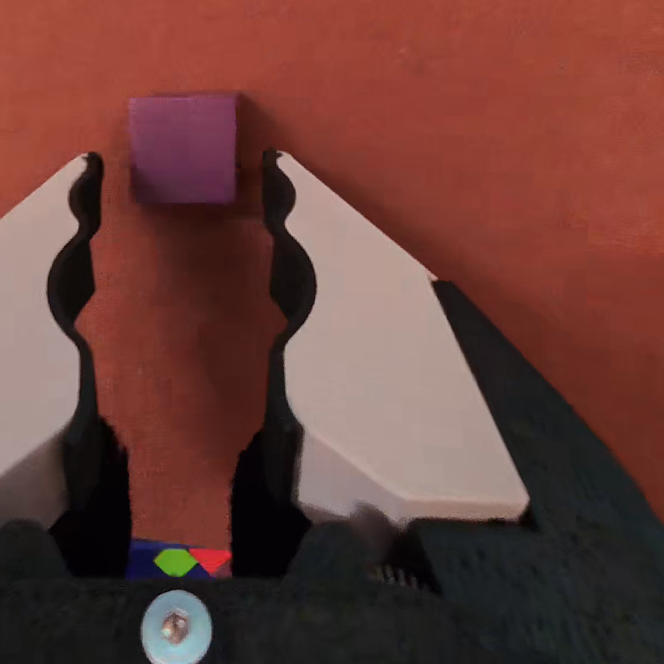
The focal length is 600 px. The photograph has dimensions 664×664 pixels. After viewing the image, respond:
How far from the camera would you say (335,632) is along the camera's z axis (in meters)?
0.057

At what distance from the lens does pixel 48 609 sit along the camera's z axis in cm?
5.2

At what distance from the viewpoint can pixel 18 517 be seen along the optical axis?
0.214 feet

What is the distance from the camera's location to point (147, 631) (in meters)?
0.053

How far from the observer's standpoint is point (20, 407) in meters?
0.069

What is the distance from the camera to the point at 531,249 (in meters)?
0.175

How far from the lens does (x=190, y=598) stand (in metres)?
0.056

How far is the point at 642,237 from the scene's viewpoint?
174mm

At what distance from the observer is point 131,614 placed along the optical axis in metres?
0.054
